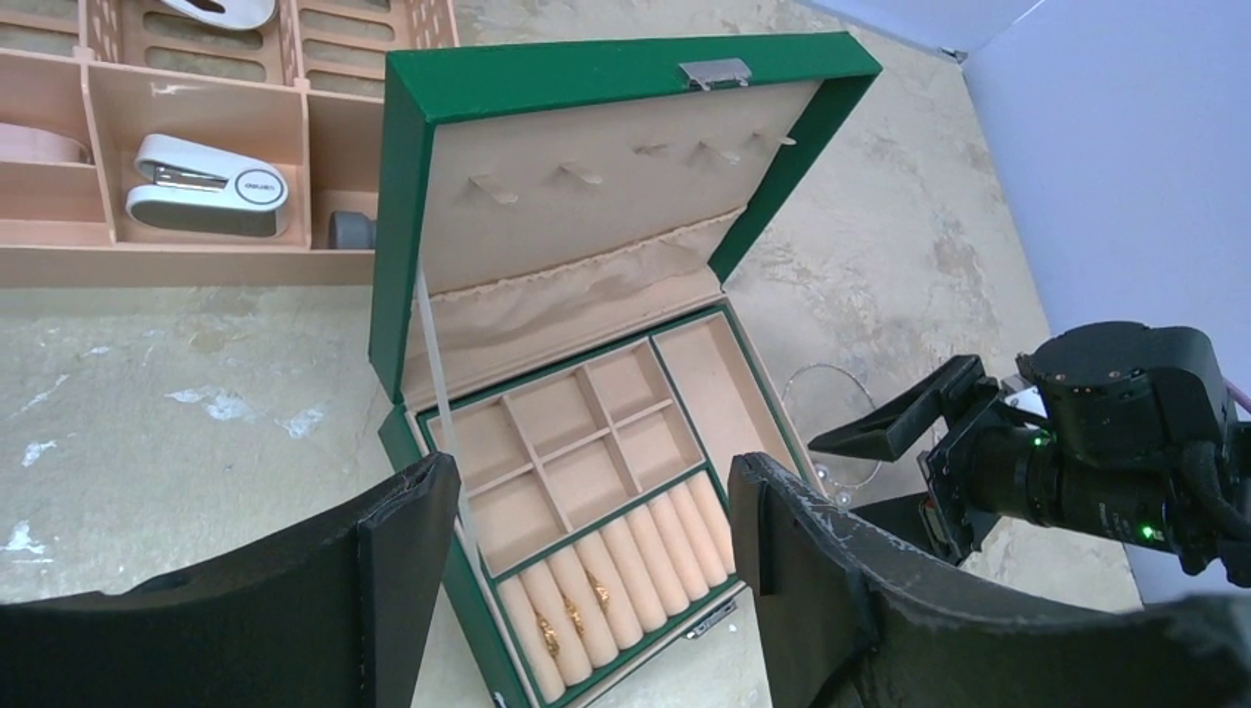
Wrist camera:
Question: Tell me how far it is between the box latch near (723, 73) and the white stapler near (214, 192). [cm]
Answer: 24.4

